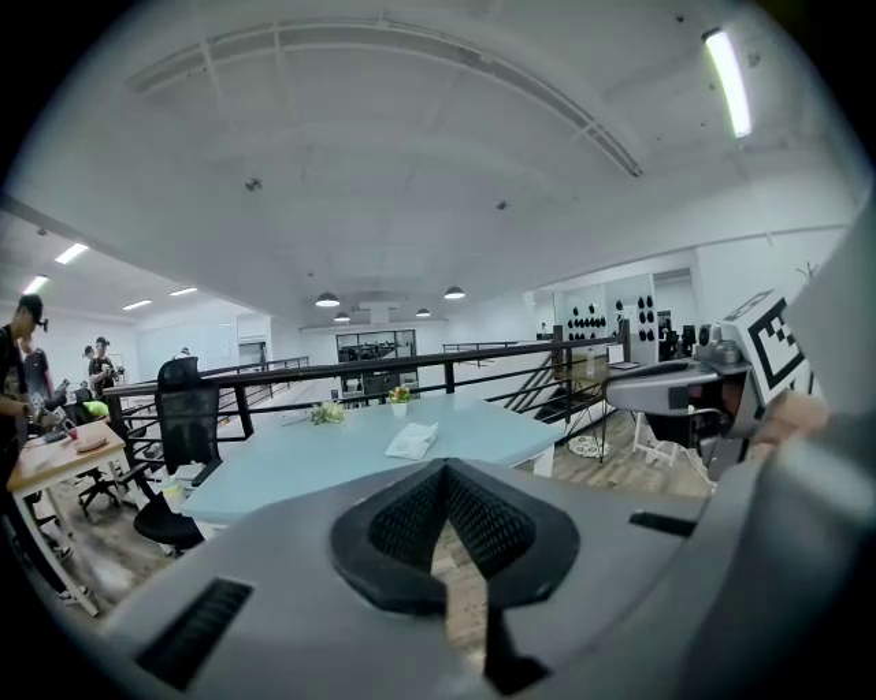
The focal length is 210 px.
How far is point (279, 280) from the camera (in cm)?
385.0
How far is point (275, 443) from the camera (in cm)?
64.6
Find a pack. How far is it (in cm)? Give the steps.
Location: (414, 439)
Edge pixels: (395, 437), (433, 442)
Apparent size = √((433 − 395)² + (442 − 437)²) = 38 px
Real size ≈ 12.3 cm
Depth = focal length × real size ÷ apparent size = 210 × 12.3 ÷ 38 = 68.0 cm
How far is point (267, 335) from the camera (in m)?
4.45
